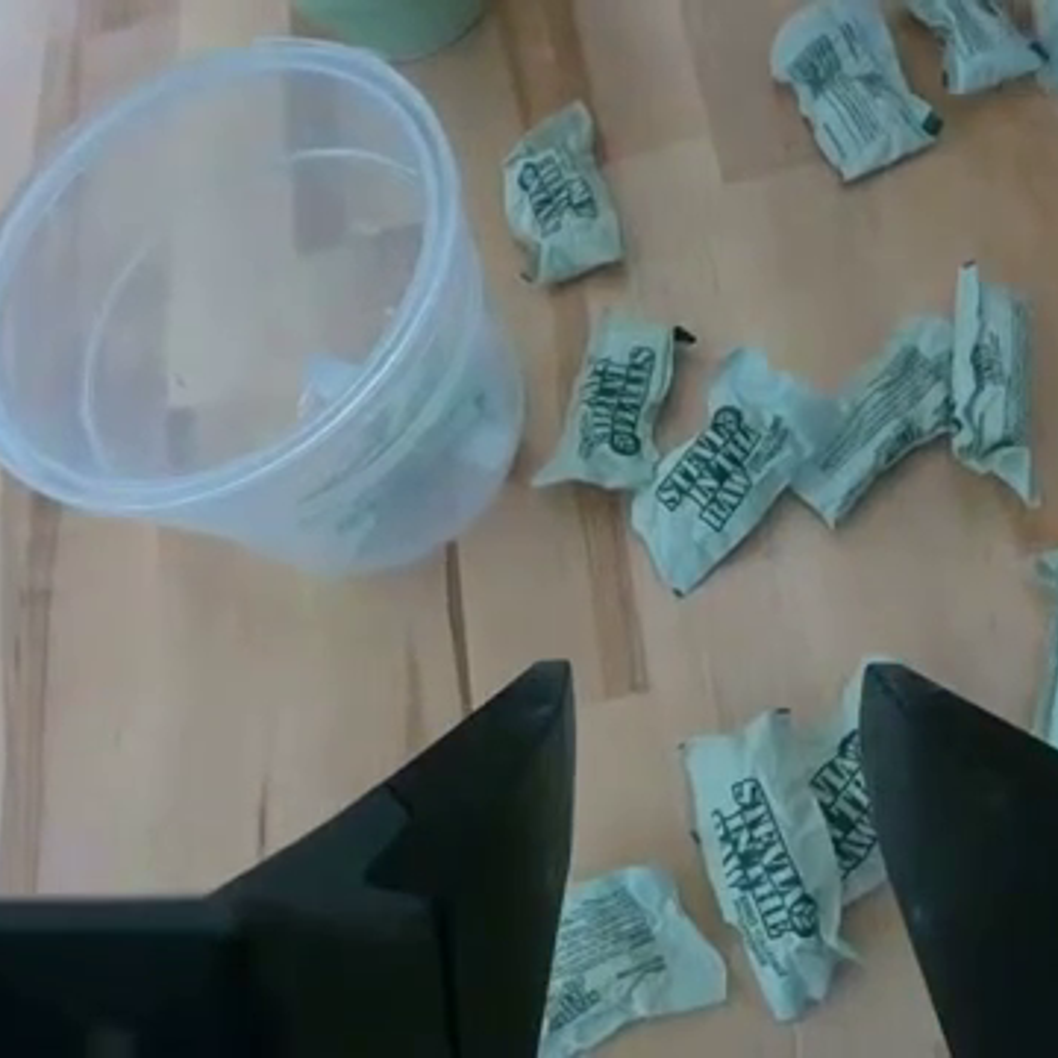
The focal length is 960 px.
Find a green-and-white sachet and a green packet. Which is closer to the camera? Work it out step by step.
Green-and-white sachet: pixel (603, 456), depth: about 23.4 cm
Green packet: pixel (556, 201), depth: about 26.9 cm
Depths: 23.4 < 26.9
Answer: green-and-white sachet
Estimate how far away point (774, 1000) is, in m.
0.191
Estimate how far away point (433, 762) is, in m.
0.079
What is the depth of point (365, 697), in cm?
23.5
